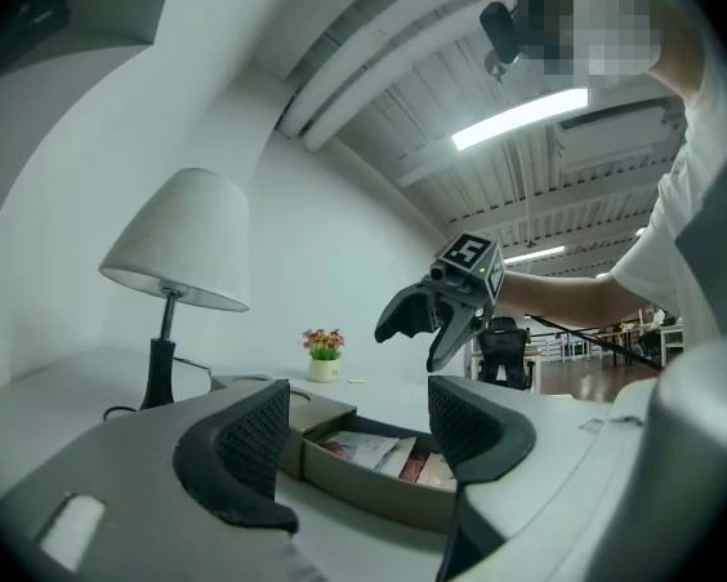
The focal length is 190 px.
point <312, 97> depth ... 936 mm.
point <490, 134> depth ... 1098 mm.
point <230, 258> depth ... 203 mm.
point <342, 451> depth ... 185 mm.
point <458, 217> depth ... 2984 mm.
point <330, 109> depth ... 1052 mm.
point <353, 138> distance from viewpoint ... 1667 mm.
